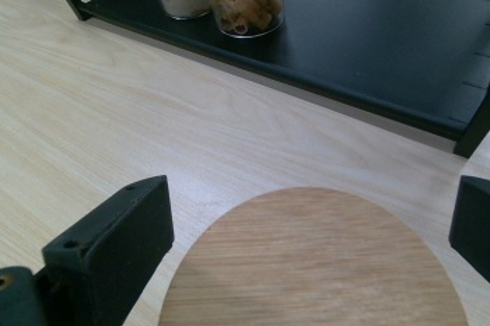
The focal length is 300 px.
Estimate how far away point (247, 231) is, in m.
0.08
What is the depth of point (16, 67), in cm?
28.1
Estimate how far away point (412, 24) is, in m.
0.27
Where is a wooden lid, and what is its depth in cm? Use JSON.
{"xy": [307, 265], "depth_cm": 7.3}
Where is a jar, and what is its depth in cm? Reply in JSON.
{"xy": [245, 17], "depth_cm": 25.5}
